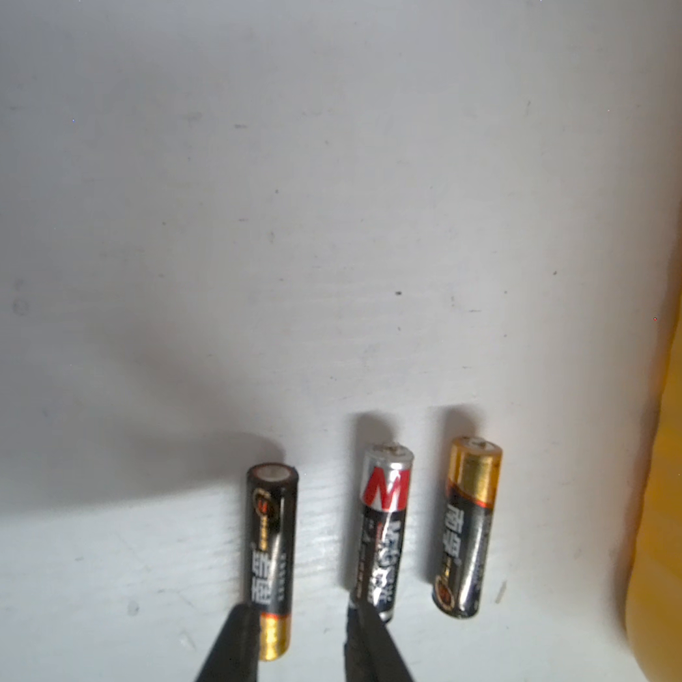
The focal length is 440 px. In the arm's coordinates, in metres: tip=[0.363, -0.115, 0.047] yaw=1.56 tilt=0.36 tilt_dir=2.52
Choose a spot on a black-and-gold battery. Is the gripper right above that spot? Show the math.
Black-and-gold battery: at (273, 565)
Spot straight below the gripper: (290, 563)
Gap right in the image ~ -0.004 m
Gap up in the image ~ 0.000 m
Image right, in the arm's axes = (cos(yaw), sin(yaw)) = (cos(1.56), sin(1.56)) = (0.011, 1.000)
Image up, in the arm's axes = (-sin(yaw), cos(yaw)) = (-1.000, 0.011)
Move = gap right * image right + gap up * image up = -0.004 * (0.011, 1.000) + 0.000 * (-1.000, 0.011) = (0.000, -0.004) m
New position = tip + move = (0.363, -0.115) + (0.000, -0.004) = (0.363, -0.119) m
Distance to move = sqrt(0.000**2 + (-0.004)**2) = 0.004 m
Lined up (within 0.02 m)? 0.004 < 0.02, so yes
